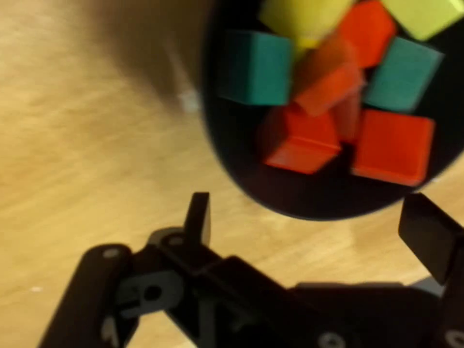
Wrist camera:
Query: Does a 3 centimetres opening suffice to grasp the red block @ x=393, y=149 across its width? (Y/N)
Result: N
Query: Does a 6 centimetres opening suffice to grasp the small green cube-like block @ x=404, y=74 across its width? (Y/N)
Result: Y
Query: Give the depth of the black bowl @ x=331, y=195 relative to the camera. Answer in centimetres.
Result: 22.9 centimetres
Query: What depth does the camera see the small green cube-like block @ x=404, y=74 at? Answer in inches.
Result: 7.9 inches
